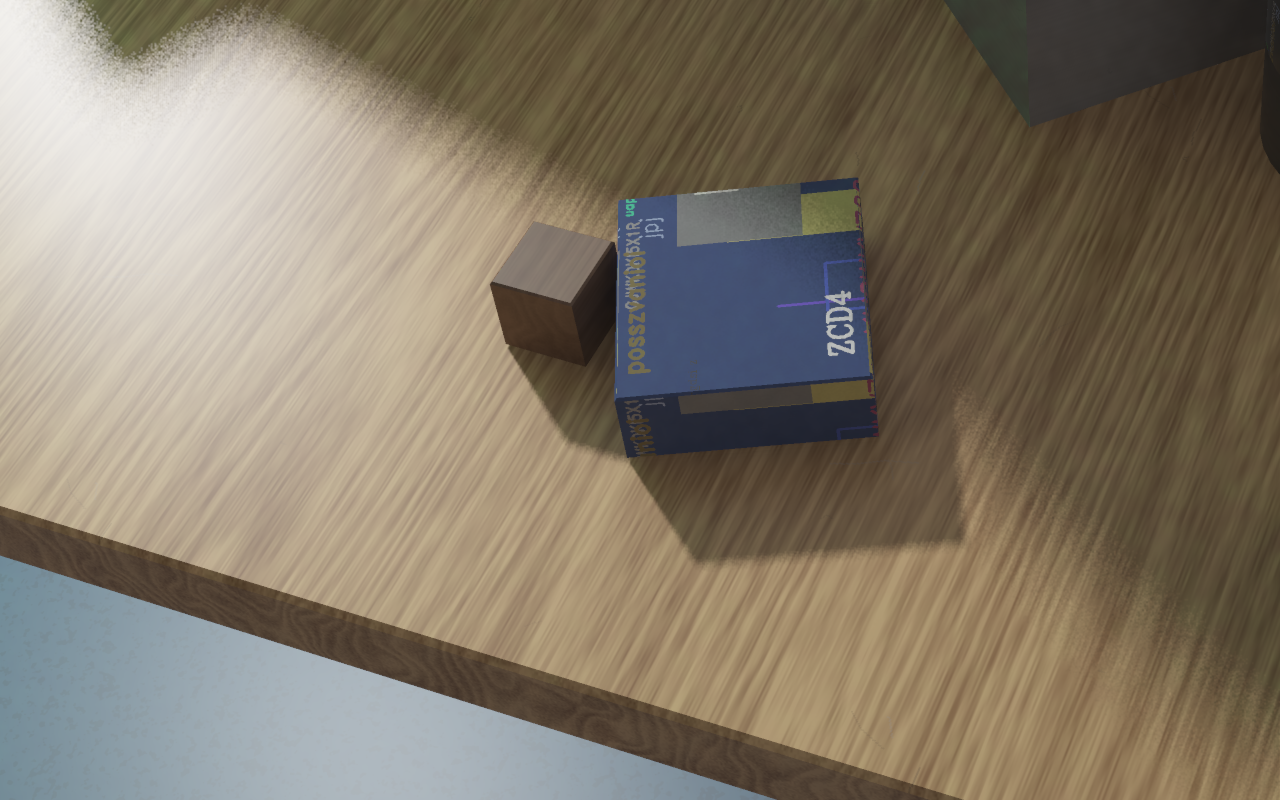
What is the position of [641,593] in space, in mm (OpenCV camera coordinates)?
(0, 57, 724)

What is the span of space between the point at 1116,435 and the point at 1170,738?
0.108 meters

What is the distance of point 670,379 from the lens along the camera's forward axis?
74.0 cm

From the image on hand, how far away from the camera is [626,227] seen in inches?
30.92

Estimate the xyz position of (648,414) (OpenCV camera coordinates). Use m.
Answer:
(0.003, 0.004, 0.742)

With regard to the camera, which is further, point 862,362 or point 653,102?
point 653,102

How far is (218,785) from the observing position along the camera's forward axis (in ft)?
5.483

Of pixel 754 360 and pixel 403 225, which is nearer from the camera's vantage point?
pixel 754 360

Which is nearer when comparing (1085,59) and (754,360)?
(754,360)

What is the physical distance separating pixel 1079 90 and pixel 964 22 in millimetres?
58

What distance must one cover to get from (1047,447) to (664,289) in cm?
12.8

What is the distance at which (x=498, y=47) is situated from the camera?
2.942 ft

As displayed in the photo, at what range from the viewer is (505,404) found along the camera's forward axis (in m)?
0.781

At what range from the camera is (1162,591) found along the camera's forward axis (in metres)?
0.698

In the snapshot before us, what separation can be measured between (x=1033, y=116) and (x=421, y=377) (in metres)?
0.224

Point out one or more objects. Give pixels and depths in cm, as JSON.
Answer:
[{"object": "block", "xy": [549, 290], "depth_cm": 76.9}]

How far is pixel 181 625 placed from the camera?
5.798 ft

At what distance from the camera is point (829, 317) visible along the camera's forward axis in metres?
0.747
